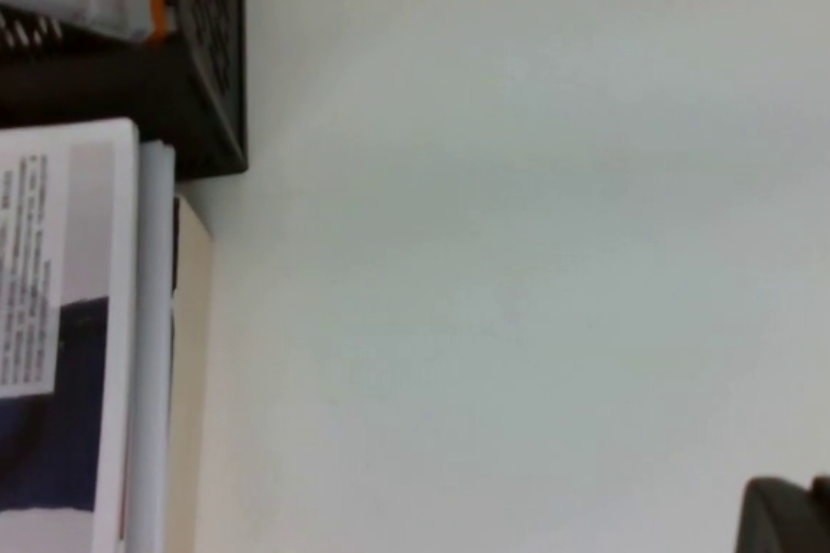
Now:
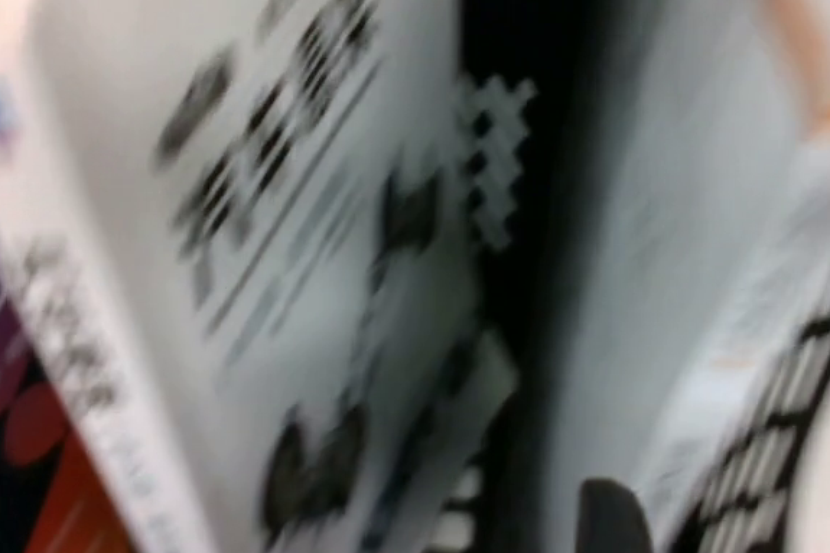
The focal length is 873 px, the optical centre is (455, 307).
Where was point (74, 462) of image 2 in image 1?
out of view
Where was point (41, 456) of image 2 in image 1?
out of view
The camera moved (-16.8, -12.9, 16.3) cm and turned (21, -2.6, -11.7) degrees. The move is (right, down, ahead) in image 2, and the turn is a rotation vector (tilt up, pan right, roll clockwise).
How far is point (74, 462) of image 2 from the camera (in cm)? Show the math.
Match in image 1: out of view, so can't triangulate
Depth ≈ 25.2 cm
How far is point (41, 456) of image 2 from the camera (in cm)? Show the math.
Match in image 1: out of view, so can't triangulate
Depth ≈ 23.9 cm
